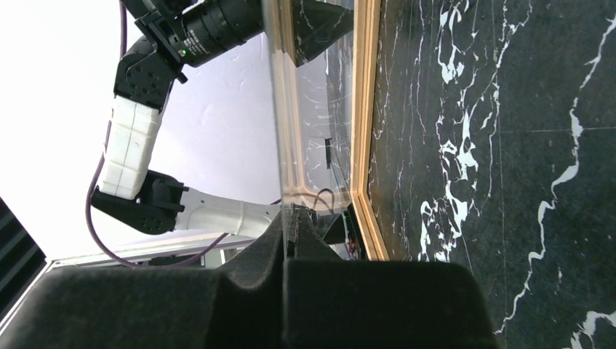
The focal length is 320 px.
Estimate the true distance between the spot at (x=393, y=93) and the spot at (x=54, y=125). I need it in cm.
90.0cm

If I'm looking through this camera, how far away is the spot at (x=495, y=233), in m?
0.158m

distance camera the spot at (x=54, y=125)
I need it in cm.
80.6cm

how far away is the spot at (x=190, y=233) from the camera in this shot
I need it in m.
1.009m

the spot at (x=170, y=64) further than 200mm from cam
yes

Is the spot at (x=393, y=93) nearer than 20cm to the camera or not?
no

